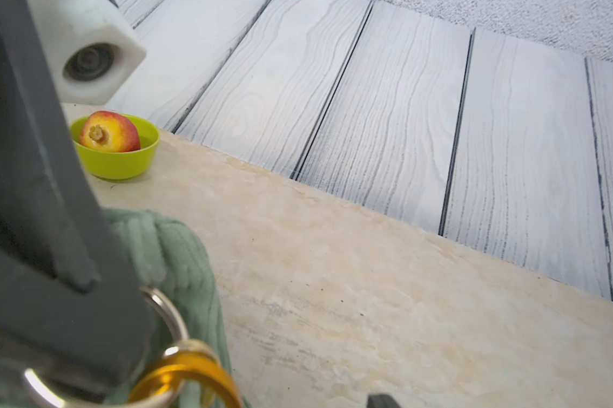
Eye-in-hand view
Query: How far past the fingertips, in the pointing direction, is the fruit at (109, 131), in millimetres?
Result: 329
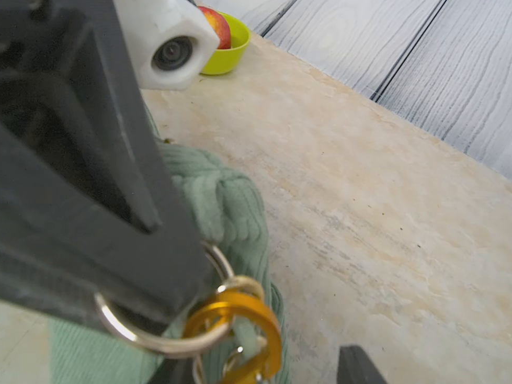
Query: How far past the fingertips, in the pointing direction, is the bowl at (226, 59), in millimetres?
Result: 376
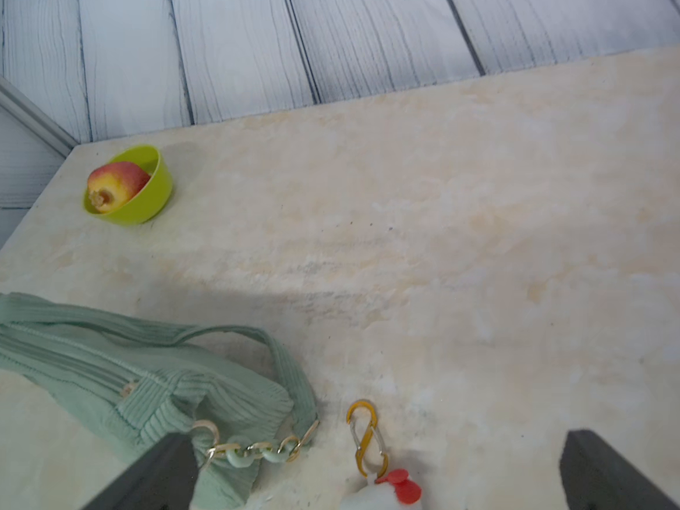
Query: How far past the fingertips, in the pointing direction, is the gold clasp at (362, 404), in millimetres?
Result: 147
